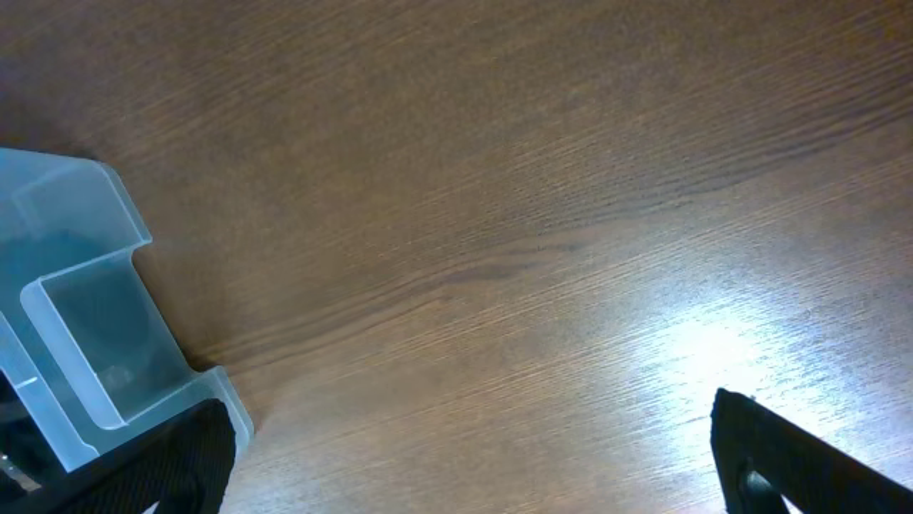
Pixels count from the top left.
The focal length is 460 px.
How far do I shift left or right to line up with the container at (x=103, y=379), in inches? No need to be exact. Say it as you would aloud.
Eight inches left
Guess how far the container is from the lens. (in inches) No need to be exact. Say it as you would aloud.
Ten inches
